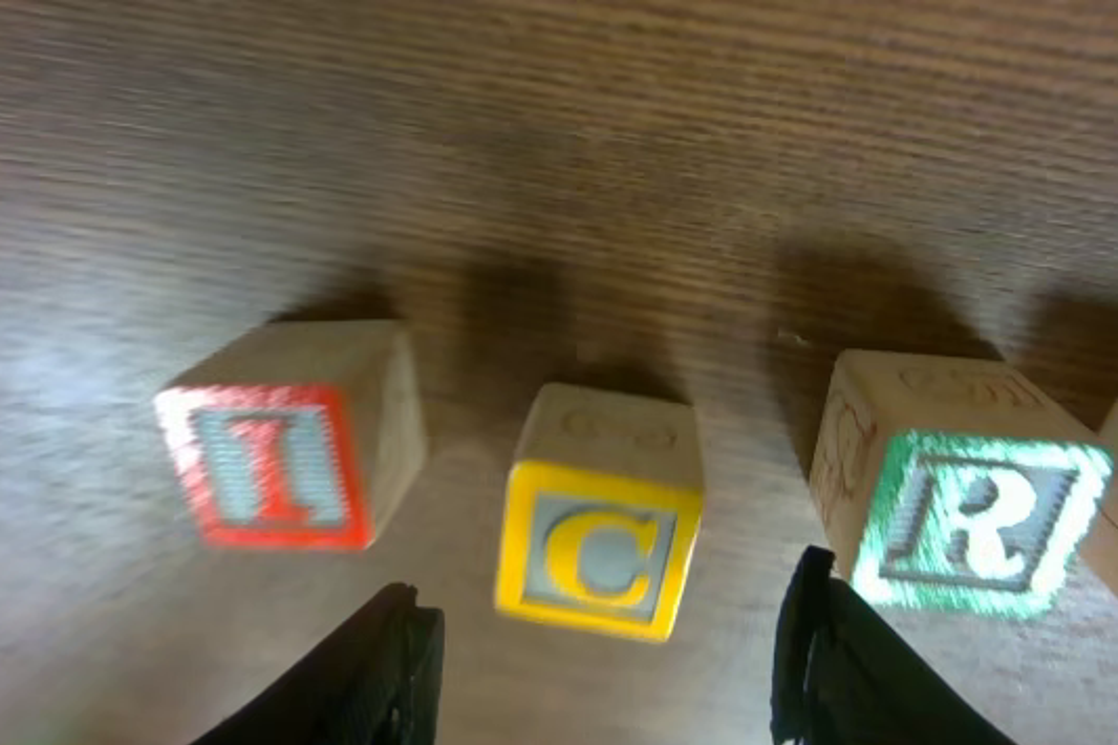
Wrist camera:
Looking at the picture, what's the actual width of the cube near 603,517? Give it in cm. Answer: That'd be about 2.9cm.
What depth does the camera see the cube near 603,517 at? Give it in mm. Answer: 104mm or so.
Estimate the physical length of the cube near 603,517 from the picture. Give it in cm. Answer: That's around 4.1cm.
